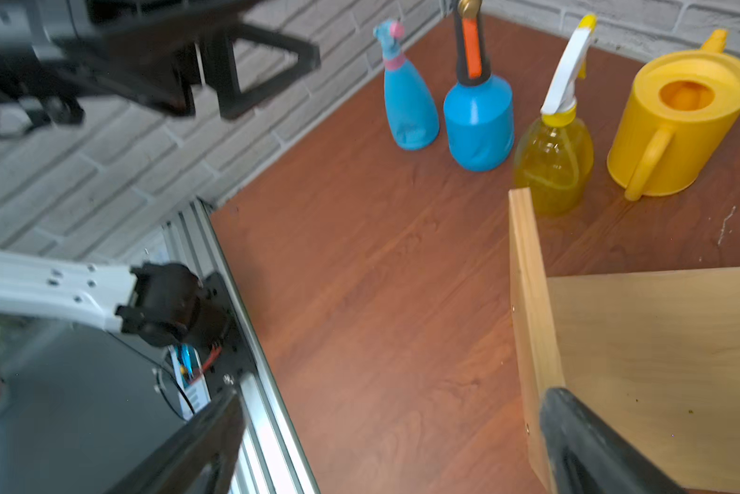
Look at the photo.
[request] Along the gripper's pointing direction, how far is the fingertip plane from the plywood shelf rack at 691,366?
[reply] ~0.119 m
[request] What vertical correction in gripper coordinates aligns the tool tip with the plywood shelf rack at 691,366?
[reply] 0.116 m down
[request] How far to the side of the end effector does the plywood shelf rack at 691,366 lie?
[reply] 0.235 m right
